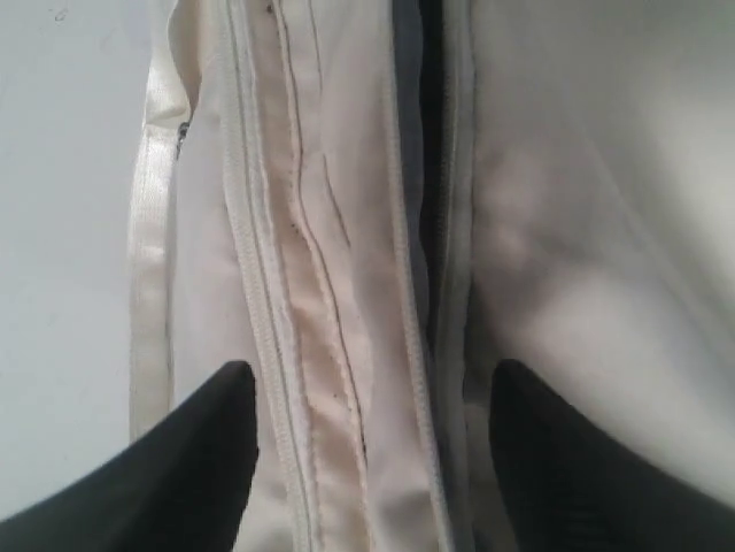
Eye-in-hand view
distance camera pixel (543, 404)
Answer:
3.8 inches
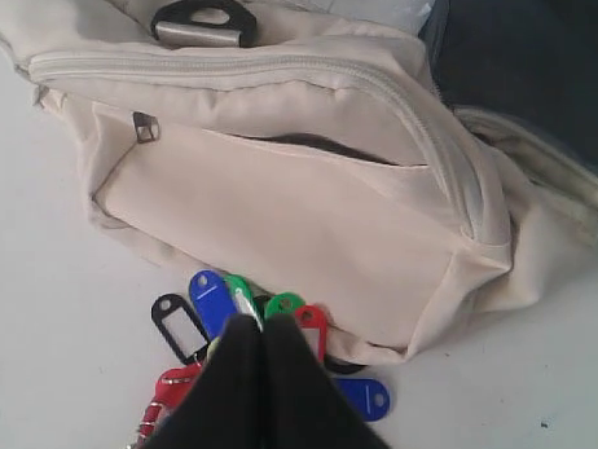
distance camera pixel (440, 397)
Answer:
14.2 inches
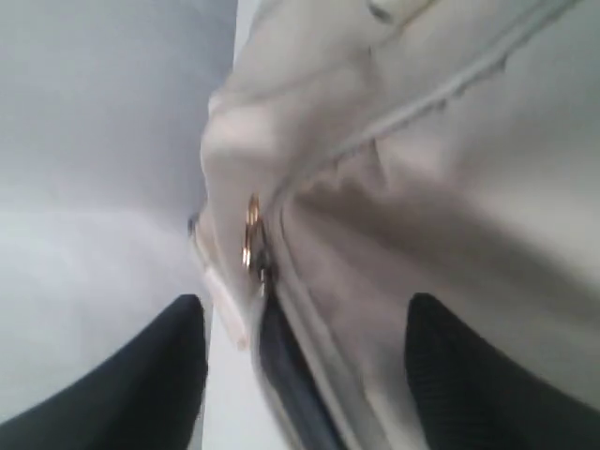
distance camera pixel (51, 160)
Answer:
17.2 inches
